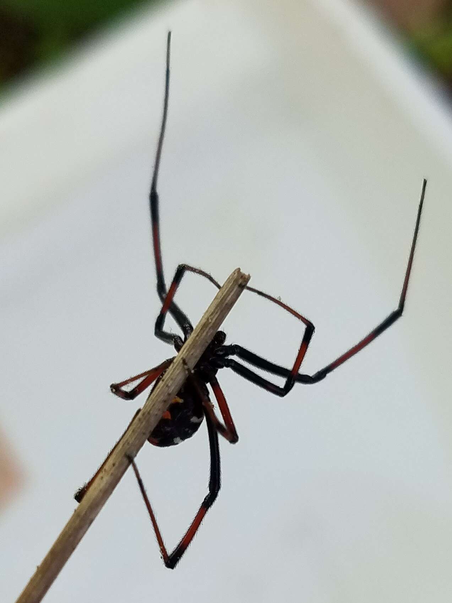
- What depth does the camera see the black widow spider at (213,361) at?
(A) 17.0 cm
(B) 5.9 cm
(C) 28.9 cm
(D) 10.0 cm
- (B)
- Please estimate the real-world length of the black widow spider at (213,361), taking its longest visible dimension.
(A) 1.9 cm
(B) 3.7 cm
- (B)
